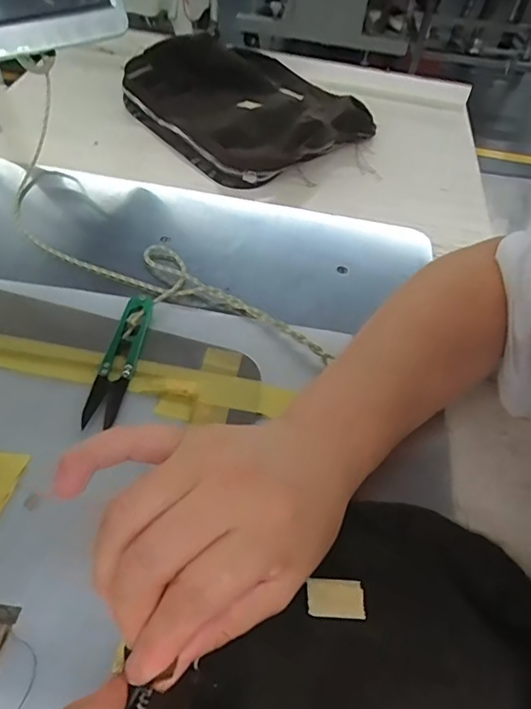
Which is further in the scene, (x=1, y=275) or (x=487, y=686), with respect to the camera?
(x=1, y=275)

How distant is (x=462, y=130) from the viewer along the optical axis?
0.629 meters

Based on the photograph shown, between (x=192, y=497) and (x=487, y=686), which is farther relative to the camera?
(x=487, y=686)

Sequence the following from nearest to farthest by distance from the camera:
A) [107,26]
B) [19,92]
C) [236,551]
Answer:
[236,551] → [107,26] → [19,92]

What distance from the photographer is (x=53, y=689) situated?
23.4 centimetres

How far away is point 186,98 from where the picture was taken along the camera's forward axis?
1.962ft

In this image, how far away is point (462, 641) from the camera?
259 mm

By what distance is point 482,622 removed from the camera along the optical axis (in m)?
0.263

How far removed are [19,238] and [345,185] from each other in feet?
1.034

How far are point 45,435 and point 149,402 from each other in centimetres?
6.4

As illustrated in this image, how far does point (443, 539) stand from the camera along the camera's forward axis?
28.5 cm

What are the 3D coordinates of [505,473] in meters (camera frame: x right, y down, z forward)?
(0.156, 0.077, 0.338)

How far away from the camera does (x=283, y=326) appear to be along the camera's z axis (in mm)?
375

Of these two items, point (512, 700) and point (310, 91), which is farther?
point (310, 91)

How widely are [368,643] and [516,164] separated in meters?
2.217

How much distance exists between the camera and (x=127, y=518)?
181 millimetres

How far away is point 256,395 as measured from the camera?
0.341m

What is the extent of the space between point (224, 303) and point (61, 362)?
0.401 ft

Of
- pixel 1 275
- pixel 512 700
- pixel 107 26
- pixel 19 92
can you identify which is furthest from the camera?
pixel 19 92

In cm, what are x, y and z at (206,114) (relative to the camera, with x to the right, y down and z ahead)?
(-6.8, -27.8, 60.1)

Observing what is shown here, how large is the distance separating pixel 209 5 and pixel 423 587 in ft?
8.738

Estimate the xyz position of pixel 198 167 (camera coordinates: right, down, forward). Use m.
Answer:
(-0.067, -0.188, 0.525)

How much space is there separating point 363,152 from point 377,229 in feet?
0.563
